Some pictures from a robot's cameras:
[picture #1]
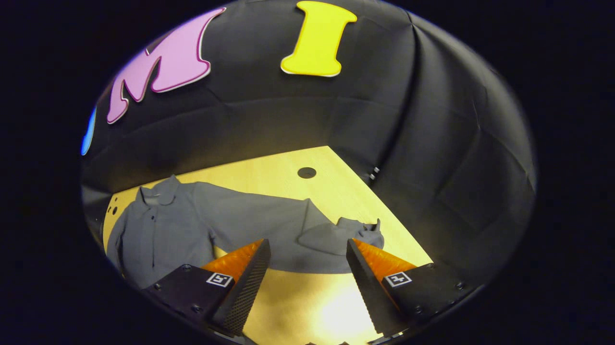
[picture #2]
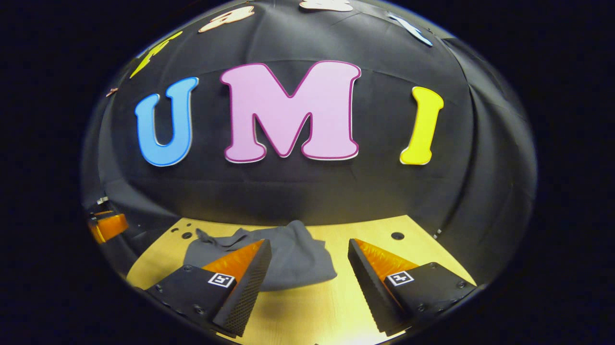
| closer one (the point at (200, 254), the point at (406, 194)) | the point at (200, 254) |
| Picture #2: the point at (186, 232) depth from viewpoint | 45 cm |
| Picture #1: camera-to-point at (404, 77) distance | 38 cm |
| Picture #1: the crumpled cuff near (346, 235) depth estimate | 27 cm |
